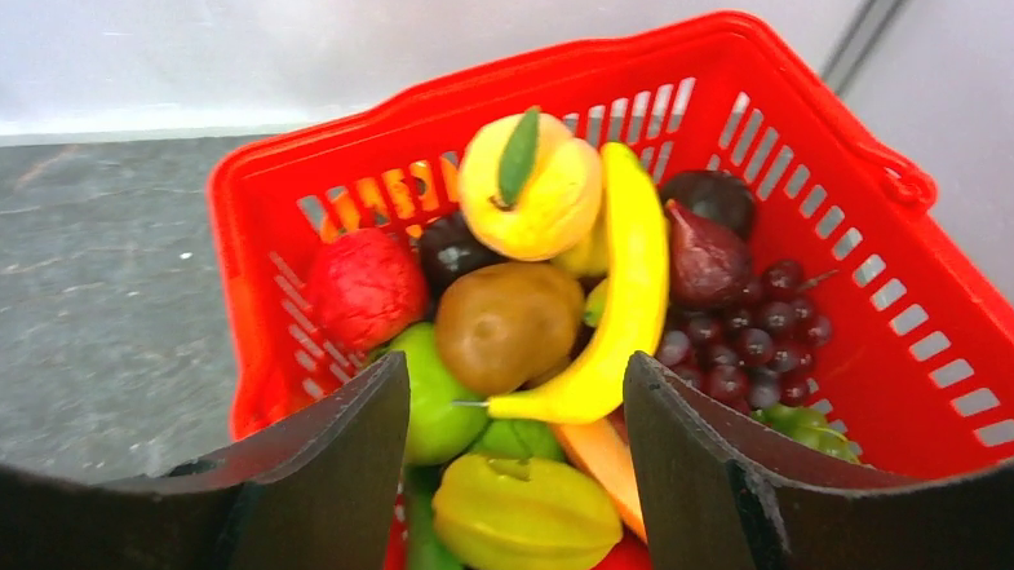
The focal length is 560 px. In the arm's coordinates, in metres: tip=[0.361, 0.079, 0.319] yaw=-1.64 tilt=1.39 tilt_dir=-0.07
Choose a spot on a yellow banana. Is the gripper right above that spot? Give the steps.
Yellow banana: pixel (579, 397)
Where the gripper would land: (517, 475)
Error right in the picture ≈ 0.031 m
Error up in the picture ≈ 0.034 m
Picture right, in the arm's axes = (cos(yaw), sin(yaw)) = (cos(-1.64), sin(-1.64)) = (-0.069, -0.998)
Picture up, in the arm's axes = (-sin(yaw), cos(yaw)) = (0.998, -0.069)
Move = error right × picture right + error up × picture up = 0.031 × (-0.069, -0.998) + 0.034 × (0.998, -0.069) = (0.032, -0.033) m
Goal = tip + move = (0.361, 0.079) + (0.032, -0.033) = (0.393, 0.046) m
Distance to move = √(0.032² + (-0.033)²) = 0.046 m
Lined up (within 0.02 m)? 0.046 ≥ 0.02, so no
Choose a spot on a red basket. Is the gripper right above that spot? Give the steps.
Red basket: pixel (944, 384)
Where the gripper would land: (517, 475)
Error right in the picture ≈ 0.219 m
Error up in the picture ≈ 0.041 m
Picture right, in the arm's axes = (cos(yaw), sin(yaw)) = (cos(-1.64), sin(-1.64)) = (-0.069, -0.998)
Picture up, in the arm's axes = (-sin(yaw), cos(yaw)) = (0.998, -0.069)
Move = error right × picture right + error up × picture up = 0.219 × (-0.069, -0.998) + 0.041 × (0.998, -0.069) = (0.026, -0.221) m
Goal = tip + move = (0.361, 0.079) + (0.026, -0.221) = (0.387, -0.142) m
Distance to move = √(0.026² + (-0.221)²) = 0.223 m
Lined up (within 0.02 m)? 0.223 ≥ 0.02, so no
